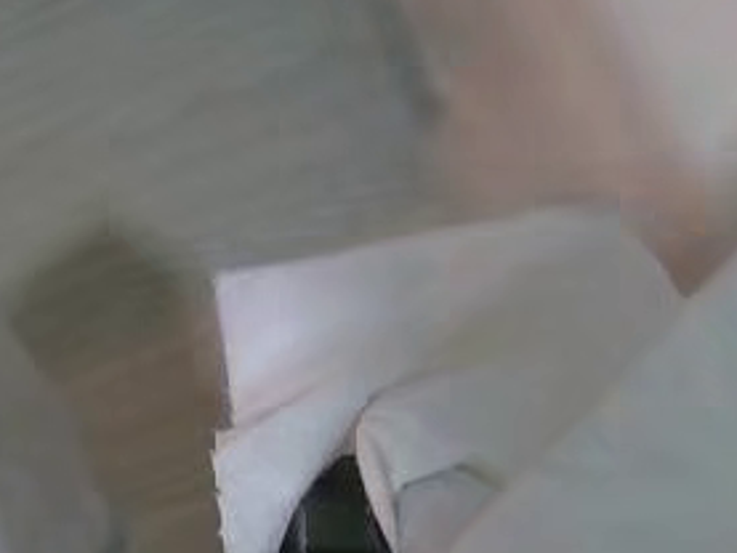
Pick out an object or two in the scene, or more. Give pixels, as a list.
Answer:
- crumpled white tissue (703, 418)

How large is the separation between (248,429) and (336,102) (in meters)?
0.77

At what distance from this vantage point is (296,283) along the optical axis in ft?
0.42

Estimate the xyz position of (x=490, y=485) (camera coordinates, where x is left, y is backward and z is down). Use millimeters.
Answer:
(-10, -88, 17)

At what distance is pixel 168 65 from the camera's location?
2.976 feet

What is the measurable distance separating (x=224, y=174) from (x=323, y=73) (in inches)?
4.38

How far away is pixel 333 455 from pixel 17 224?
0.85 metres

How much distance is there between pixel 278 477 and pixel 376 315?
2.8 centimetres

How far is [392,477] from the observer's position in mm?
86

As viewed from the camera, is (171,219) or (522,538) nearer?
(522,538)

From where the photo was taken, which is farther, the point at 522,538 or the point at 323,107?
the point at 323,107

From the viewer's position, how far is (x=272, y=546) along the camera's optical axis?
0.289 ft

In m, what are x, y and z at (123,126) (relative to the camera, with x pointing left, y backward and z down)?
(0.206, -0.899, -0.125)

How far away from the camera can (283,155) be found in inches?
33.52

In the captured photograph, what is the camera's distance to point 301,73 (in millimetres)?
870

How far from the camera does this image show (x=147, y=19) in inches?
36.41

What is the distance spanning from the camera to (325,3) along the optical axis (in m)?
0.89
